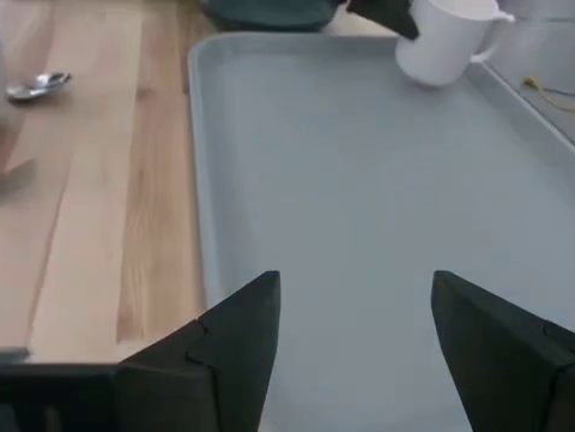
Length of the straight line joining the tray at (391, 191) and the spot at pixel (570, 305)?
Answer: Straight line: 15.6 cm.
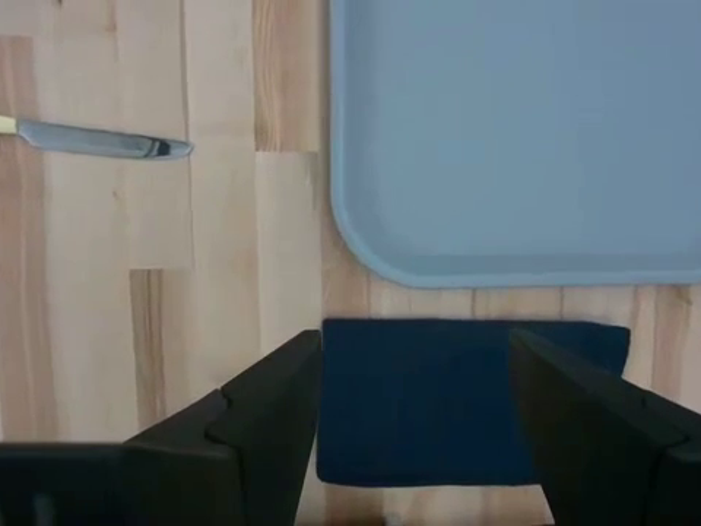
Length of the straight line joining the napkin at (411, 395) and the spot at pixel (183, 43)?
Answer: Straight line: 28.9 cm.
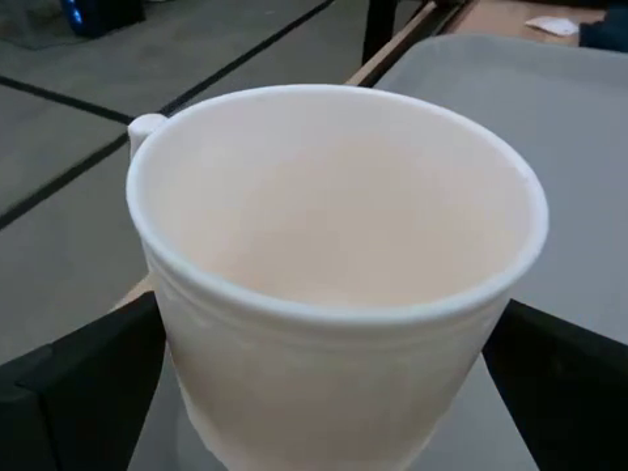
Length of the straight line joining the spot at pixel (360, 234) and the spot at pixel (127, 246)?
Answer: Straight line: 134.7 cm.
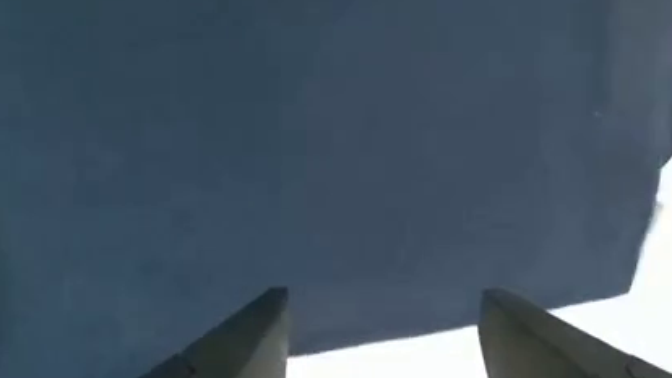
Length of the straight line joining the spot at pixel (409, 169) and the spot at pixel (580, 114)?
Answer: Straight line: 5.5 cm.
